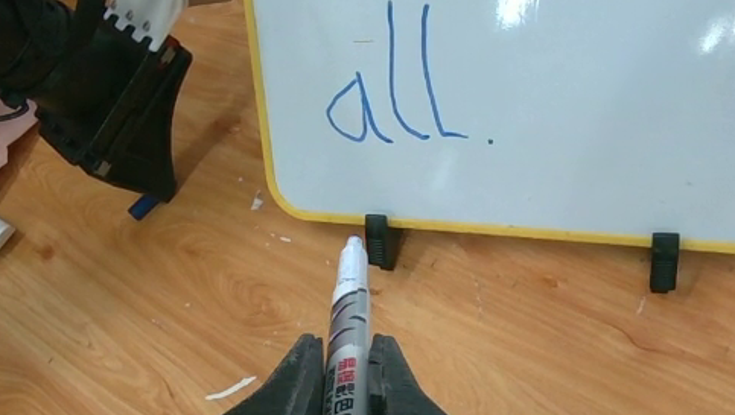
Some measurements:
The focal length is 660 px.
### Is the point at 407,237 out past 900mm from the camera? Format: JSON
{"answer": false}

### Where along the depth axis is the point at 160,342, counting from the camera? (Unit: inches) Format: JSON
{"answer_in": 16.7}

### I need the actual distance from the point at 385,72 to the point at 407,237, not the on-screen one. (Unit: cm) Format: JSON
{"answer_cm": 10.9}

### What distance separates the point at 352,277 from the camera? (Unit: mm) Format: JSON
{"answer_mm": 170}

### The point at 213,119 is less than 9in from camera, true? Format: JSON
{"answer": false}

